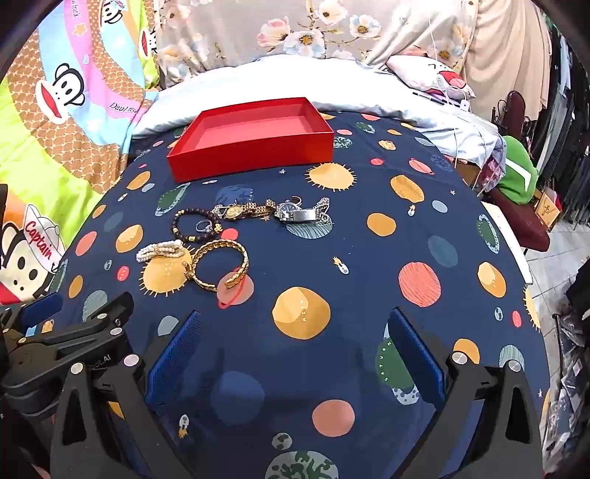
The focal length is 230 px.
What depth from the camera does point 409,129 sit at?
444mm

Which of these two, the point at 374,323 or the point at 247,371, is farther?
the point at 374,323

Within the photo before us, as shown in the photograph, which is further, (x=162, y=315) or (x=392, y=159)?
(x=392, y=159)

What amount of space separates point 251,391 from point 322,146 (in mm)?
300

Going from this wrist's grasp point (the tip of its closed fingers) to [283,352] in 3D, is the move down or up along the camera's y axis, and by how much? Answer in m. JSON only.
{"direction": "down", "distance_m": 0.043}

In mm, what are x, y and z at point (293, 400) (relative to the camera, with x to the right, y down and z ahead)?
(-2, 109, 139)

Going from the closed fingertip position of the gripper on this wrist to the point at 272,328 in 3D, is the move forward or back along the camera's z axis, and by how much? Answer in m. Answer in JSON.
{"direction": "forward", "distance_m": 0.046}

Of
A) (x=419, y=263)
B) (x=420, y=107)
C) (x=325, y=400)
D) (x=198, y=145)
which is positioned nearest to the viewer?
(x=325, y=400)

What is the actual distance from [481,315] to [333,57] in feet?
4.414

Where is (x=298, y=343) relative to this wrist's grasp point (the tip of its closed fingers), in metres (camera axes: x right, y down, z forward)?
(0.001, 0.038, 0.037)

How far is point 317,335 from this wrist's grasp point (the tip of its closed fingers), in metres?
0.054

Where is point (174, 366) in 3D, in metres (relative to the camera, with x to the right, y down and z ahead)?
(-0.050, 0.049, 0.076)

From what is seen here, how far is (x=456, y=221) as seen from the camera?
0.808 ft

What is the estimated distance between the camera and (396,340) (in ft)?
0.333

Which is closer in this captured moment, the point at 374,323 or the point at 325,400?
the point at 325,400

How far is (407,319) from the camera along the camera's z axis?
3.72 inches

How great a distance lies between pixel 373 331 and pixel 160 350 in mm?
154

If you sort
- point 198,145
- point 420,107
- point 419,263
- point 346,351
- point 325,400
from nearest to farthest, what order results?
point 325,400, point 346,351, point 419,263, point 198,145, point 420,107

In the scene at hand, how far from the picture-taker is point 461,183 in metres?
0.305

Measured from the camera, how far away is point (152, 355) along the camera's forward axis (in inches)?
2.68

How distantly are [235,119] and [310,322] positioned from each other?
0.475m

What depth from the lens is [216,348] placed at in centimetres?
16.4

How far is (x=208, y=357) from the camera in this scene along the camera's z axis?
159 mm

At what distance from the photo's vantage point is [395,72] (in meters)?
0.841

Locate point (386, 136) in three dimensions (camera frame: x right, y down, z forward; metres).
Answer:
(0.184, -0.229, 0.402)

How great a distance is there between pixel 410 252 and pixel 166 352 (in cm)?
22.6

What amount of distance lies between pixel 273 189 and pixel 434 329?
9.52 inches
